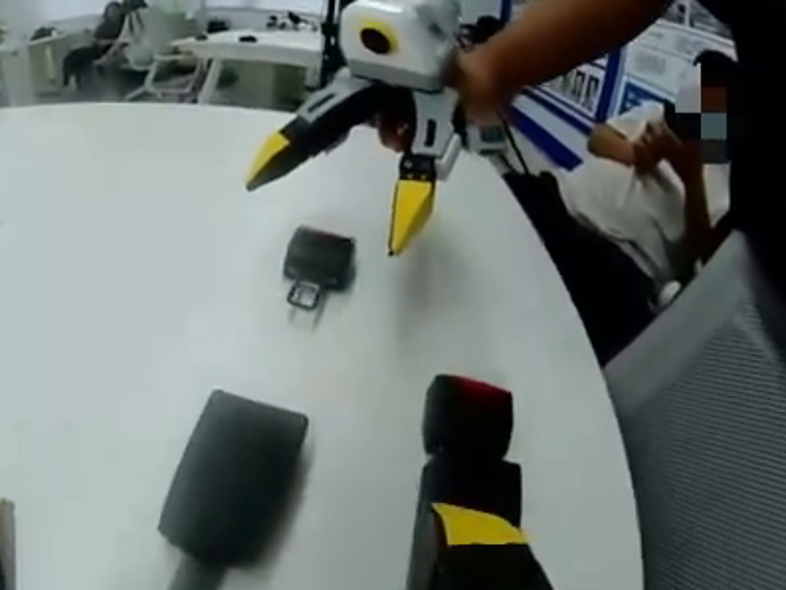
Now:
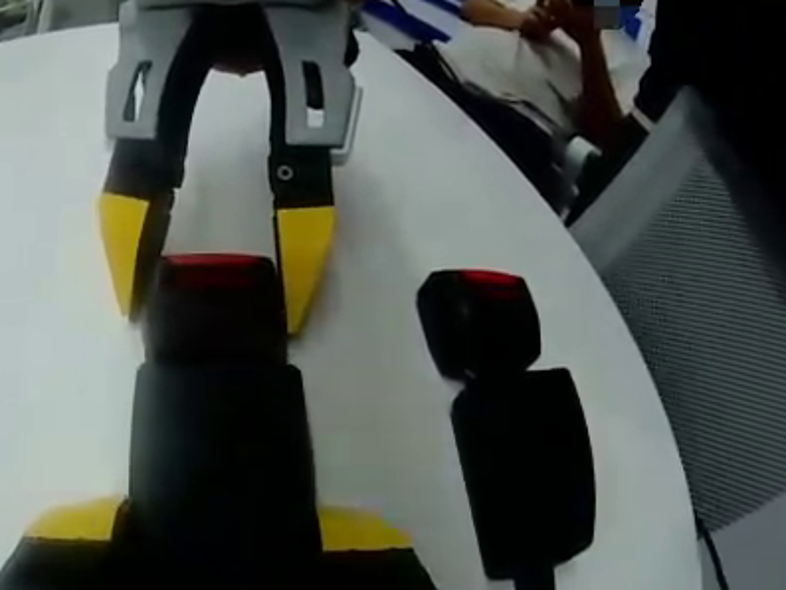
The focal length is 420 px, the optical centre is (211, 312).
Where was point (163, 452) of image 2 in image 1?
[218, 427]
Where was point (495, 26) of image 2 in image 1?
[614, 159]
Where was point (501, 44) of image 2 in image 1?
[617, 178]
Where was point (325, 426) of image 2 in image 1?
[329, 458]
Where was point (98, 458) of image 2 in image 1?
[177, 434]
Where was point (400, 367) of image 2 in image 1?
[399, 437]
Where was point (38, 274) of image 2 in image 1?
[171, 311]
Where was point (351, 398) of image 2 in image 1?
[354, 447]
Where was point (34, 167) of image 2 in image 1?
[184, 231]
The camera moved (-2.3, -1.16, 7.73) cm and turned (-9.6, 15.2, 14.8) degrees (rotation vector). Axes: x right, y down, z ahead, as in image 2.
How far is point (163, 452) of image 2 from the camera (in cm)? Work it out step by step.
Match in image 1: (218, 427)
Lens distortion: small
Corrected for the turn = (218, 427) rotated by (9.6, -15.2, -14.8) degrees = (127, 365)
Shift in y = 365 - 452 = -87 px
Pixels from centre = 365 - 312 = 53 px
Depth = (focal length * move down - pixels from centre * move ahead) / shift = (420 * (-1.16) - 53 * 7.73) / (-87) = (-487.2 - 409.69) / (-87) = -896.89 / (-87) = 10.3 cm
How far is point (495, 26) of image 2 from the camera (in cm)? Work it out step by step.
Match in image 1: (614, 159)
Lens distortion: too large to triangulate
Depth ~ 67.0 cm
